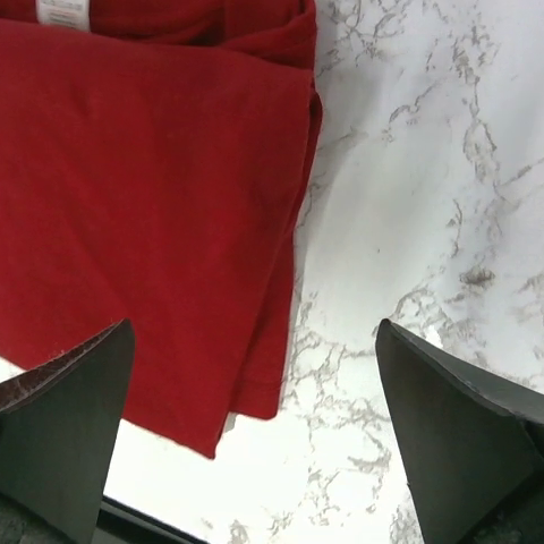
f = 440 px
Query: Would the cloth located at x=107, y=175 be right of centre in a horizontally flipped copy of this image?
Options: yes | no
Result: yes
Query: With x growing to the right, is centre_x minus the cloth located at x=107, y=175's x greater than zero?
Options: yes | no
Result: yes
Query: To get the small white care label located at x=71, y=19 closer to the gripper, should someone slide it left or right in the camera image?
Options: left | right
Result: right
